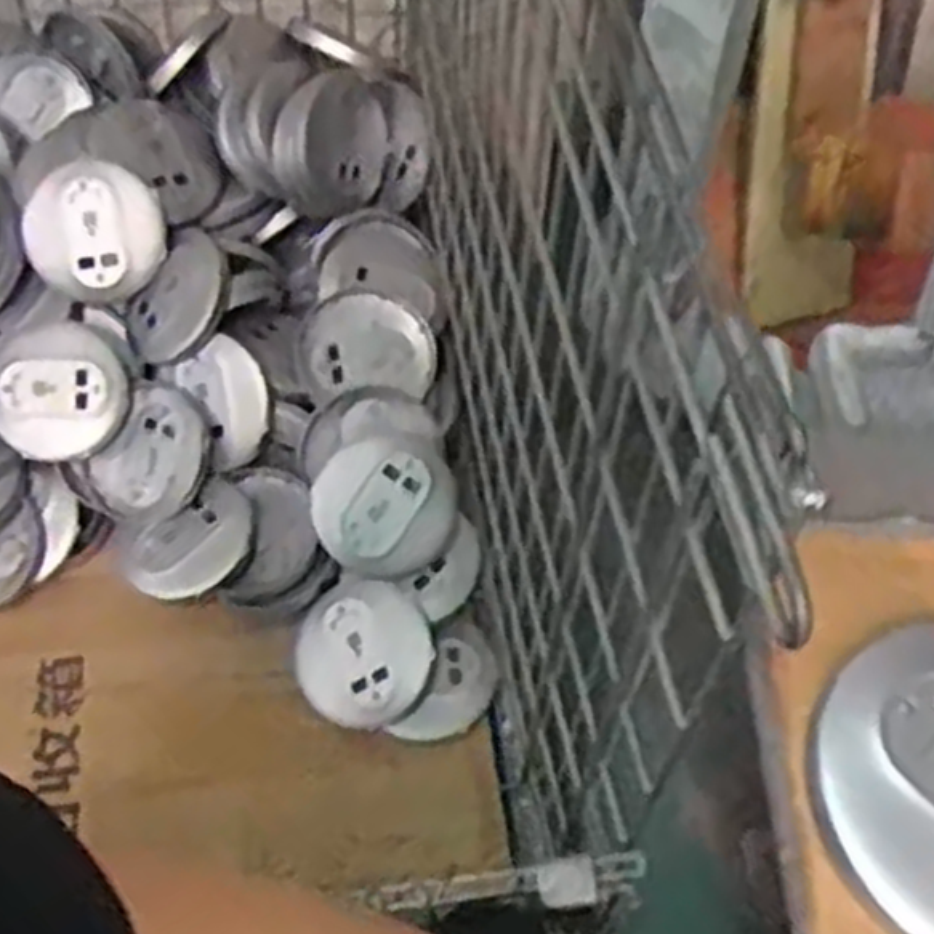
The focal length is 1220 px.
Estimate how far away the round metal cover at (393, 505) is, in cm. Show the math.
Edge pixels: (310, 506), (458, 506)
Physical size ≈ 13.5 cm
Size in pixels = 458 − 310 = 148 px
Depth = focal length × physical size ÷ size in pixels = 1220 × 13.5 ÷ 148 = 111.3 cm
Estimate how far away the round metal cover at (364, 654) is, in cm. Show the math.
Edge pixels: (366, 579), (366, 731)
Physical size ≈ 13.7 cm
Size in pixels = 731 − 579 = 152 px
Depth = focal length × physical size ÷ size in pixels = 1220 × 13.7 ÷ 152 = 110.0 cm
